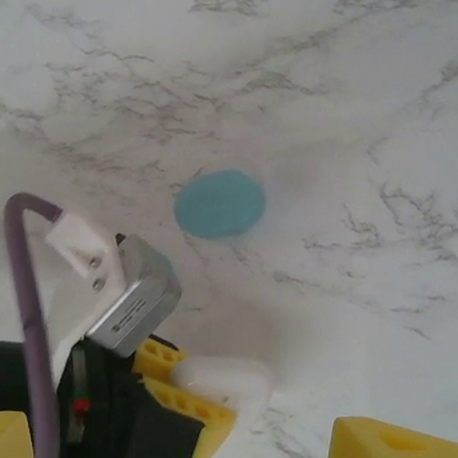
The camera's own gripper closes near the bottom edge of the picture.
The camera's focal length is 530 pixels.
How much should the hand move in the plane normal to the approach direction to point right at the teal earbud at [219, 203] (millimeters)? 25 mm to the right; 61 mm down.
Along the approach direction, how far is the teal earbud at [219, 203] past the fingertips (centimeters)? ~26 cm.
